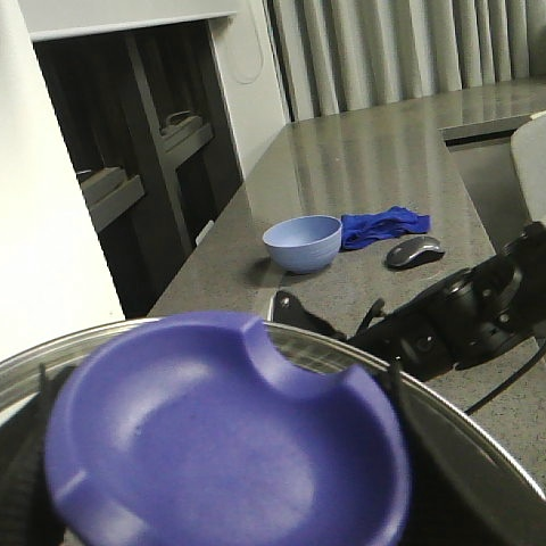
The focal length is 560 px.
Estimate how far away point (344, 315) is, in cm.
85.0
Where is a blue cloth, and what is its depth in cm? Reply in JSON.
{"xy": [362, 230], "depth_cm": 108.3}
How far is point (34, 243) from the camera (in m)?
0.727
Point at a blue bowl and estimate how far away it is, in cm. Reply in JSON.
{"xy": [287, 241], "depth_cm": 105.6}
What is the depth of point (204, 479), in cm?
8.7
